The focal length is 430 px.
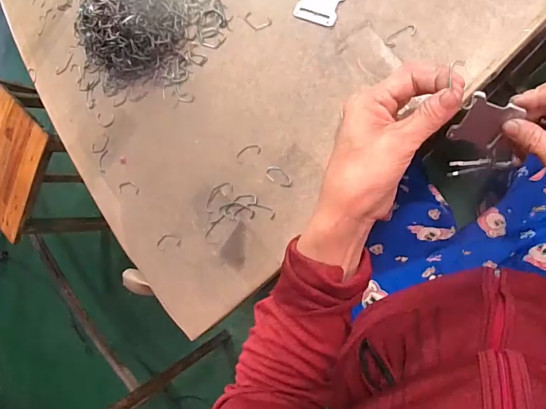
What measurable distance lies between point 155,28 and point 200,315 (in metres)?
0.358

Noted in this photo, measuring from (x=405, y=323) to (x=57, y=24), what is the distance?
0.669 metres

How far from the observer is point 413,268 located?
50.2 cm

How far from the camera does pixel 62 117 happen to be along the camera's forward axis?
0.589 metres

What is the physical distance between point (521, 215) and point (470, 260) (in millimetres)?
126

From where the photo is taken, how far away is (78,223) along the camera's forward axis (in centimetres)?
106.9

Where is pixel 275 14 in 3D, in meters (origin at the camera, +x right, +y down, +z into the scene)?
(0.000, -0.221, 0.466)

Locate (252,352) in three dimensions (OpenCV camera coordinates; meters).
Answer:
(-0.019, 0.126, 0.350)

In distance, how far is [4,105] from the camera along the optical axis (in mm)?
891

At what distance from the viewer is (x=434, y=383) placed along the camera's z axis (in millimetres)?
267

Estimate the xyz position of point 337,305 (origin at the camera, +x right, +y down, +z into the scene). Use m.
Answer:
(0.048, 0.078, 0.320)

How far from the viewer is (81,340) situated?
5.358 feet

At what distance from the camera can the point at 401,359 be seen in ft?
1.236

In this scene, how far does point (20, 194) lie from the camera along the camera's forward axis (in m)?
0.874

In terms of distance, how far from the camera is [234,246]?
0.491m
